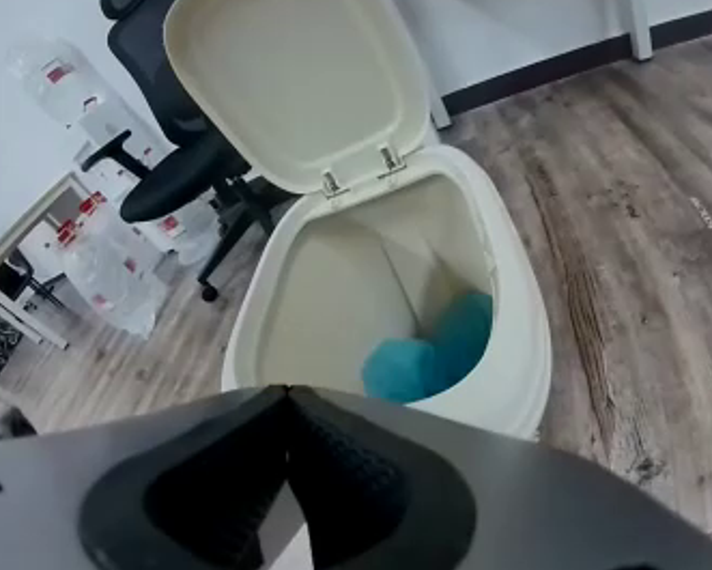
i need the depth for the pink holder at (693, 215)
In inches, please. I can't see the pink holder here.
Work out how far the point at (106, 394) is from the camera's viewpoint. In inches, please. 41.2 in
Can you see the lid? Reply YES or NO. YES
